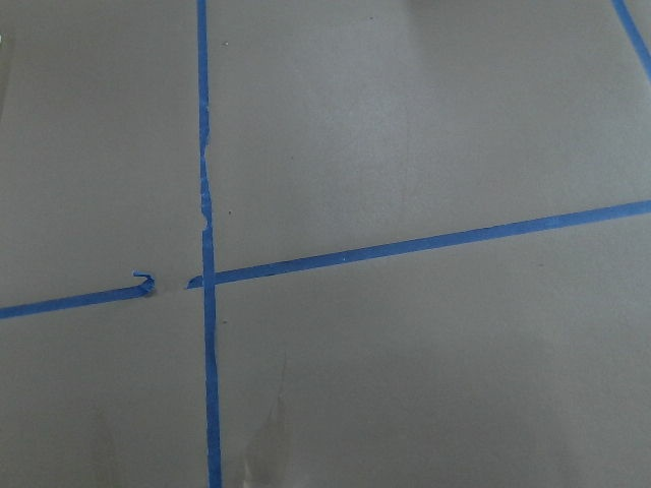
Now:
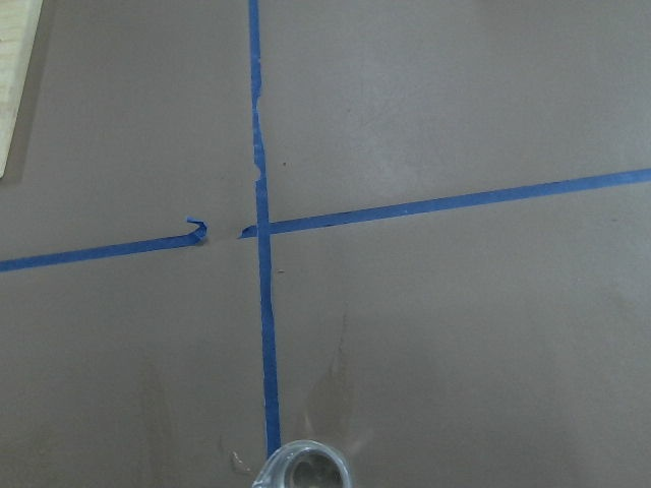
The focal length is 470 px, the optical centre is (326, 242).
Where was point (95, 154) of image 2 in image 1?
[49, 205]
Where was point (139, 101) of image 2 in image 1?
[92, 151]
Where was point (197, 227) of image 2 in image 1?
[145, 279]
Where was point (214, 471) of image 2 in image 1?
out of view
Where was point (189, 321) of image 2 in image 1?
[137, 372]
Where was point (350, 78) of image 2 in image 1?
[293, 125]
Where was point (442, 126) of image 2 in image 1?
[380, 173]
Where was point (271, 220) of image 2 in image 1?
[216, 270]
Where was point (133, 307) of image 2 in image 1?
[85, 359]
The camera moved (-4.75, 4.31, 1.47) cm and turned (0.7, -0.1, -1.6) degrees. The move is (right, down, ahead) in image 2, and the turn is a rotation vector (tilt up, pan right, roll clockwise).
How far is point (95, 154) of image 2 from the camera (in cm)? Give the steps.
In image 1: (49, 205)
Lens distortion: small
With the camera's turn undone = (49, 205) rotated by (-0.7, 0.1, 1.6) degrees = (51, 203)
Disparity in y = 203 - 154 = 49 px
Pixels from centre = 203 - 242 = -39 px
Depth = (focal length * move down - pixels from centre * move ahead) / disparity = (470 * 4.31 - (-39) * 1.47) / 49 = (2025.7 - (-57.33)) / 49 = 2083.03 / 49 = 42.5 cm
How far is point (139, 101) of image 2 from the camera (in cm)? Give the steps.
In image 1: (92, 151)
Lens distortion: small
With the camera's turn undone = (92, 151) rotated by (-0.7, 0.1, 1.6) degrees = (96, 151)
Disparity in y = 151 - 101 = 50 px
Pixels from centre = 151 - 242 = -91 px
Depth = (focal length * move down - pixels from centre * move ahead) / disparity = (470 * 4.31 - (-91) * 1.47) / 50 = (2025.7 - (-133.77)) / 50 = 2159.47 / 50 = 43.2 cm
